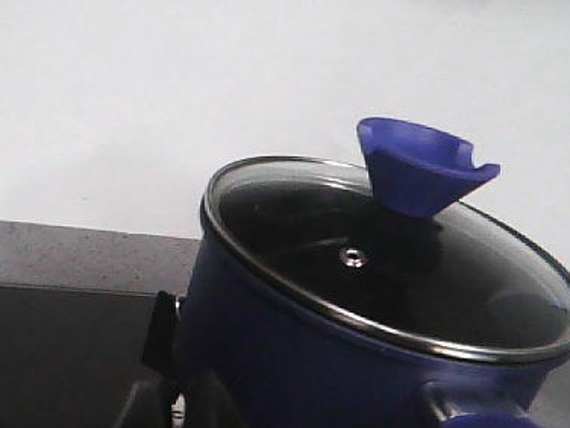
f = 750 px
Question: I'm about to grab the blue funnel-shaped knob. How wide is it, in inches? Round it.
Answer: 2

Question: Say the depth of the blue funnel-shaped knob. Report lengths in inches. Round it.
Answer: 11

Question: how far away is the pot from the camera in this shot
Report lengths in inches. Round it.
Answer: 11

